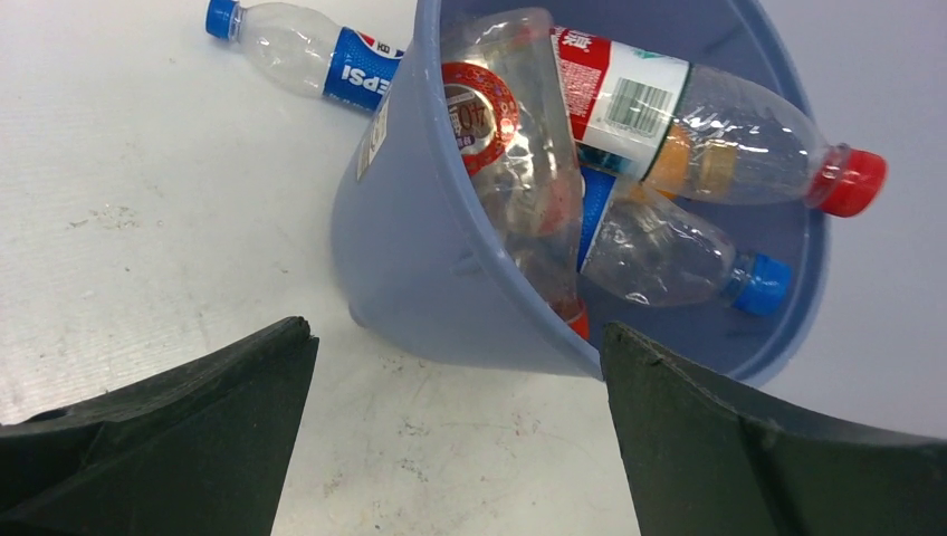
1. If the gripper is at the image centre, which way, left or right, must it move in the image to get away from the red cap at pixel <859, 184>? Answer in JSON.
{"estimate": "left"}
2. Would it be wrong to say the bottle at pixel <659, 257> is in the right half of the picture? Answer in JSON.
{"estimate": "no"}
3. As the wrist camera sees it, which direction, left or right, brings the gripper toward contact with the red cap at pixel <859, 184>? Answer in JSON.
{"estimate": "right"}
